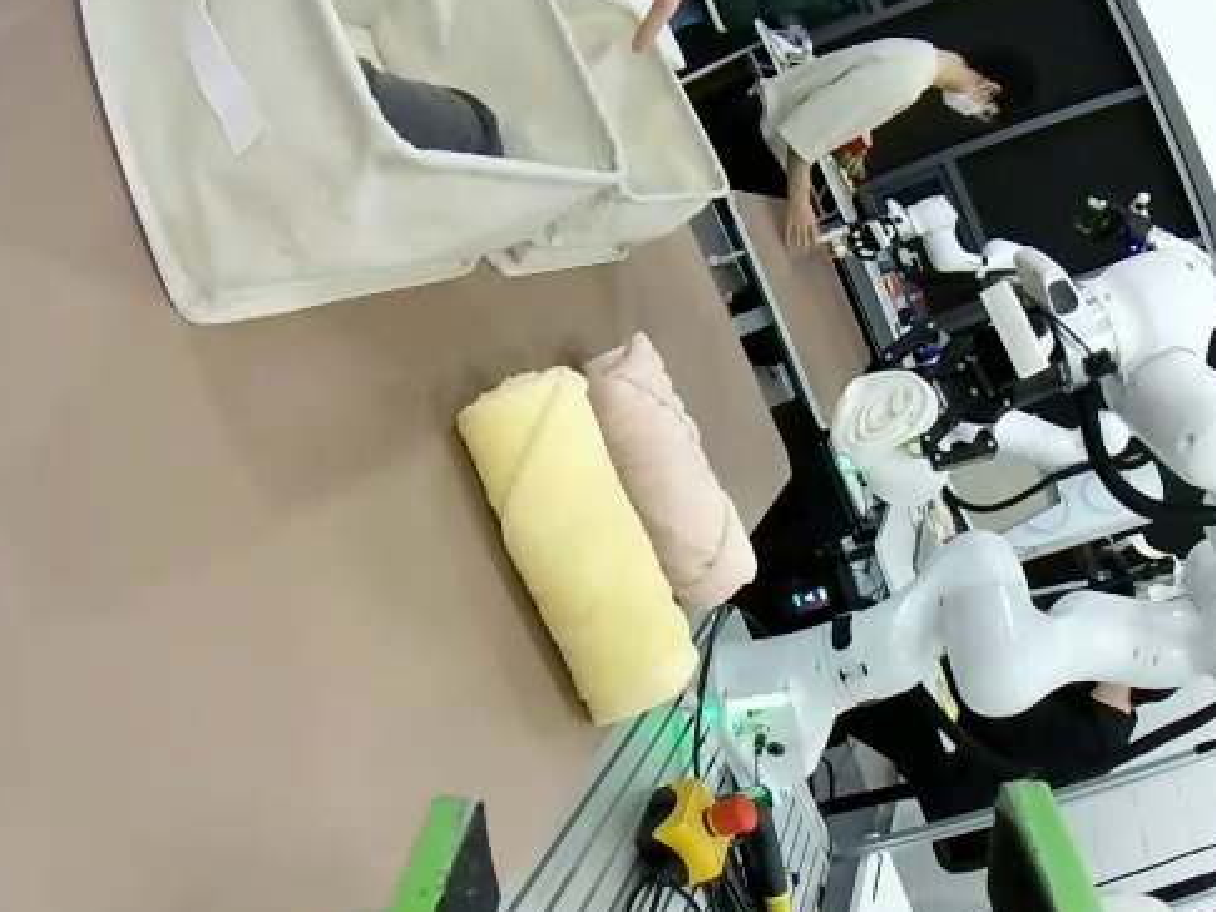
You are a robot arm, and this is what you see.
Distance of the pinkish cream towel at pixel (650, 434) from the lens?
About 66.6 cm
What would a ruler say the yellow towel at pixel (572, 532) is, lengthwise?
About 21.0 cm
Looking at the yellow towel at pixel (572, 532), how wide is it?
About 7.9 cm
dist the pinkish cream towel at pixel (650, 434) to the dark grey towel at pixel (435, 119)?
About 28.5 cm
